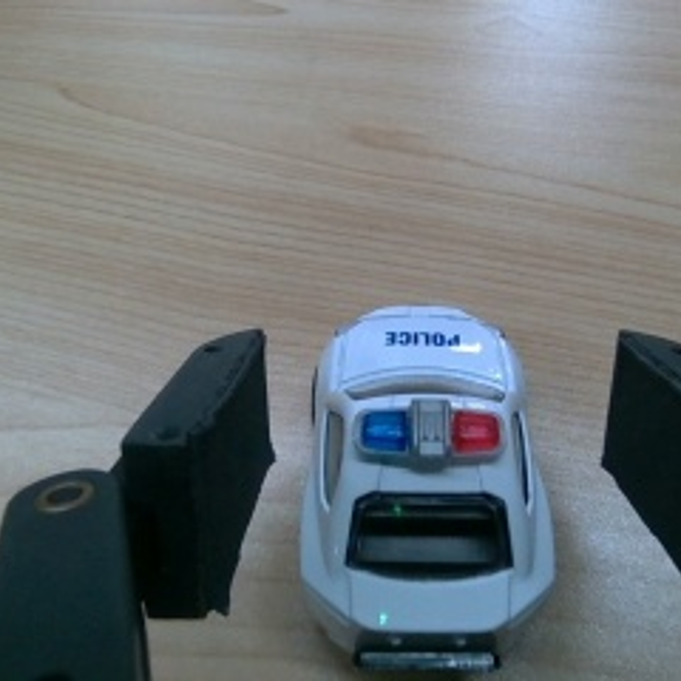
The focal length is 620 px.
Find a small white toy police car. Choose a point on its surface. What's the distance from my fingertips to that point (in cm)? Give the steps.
Where the fingertips would meet: at (433, 375), depth ≈ 11.2 cm
Small white toy police car: at (424, 503), depth ≈ 9.0 cm
Forward = object depth − fingertip depth = 9.0 − 11.2 = -2.2 cm
Right of the fingertips ≈ -0.3 cm
Down from the fingertips ≈ 1.8 cm
Straight-line distance = √(forward² + right² + down²) = √((-2.2)² + (-0.3)² + 1.8²) = 2.9 cm
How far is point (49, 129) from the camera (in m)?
0.177
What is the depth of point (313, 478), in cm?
10.1
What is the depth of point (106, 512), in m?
0.063
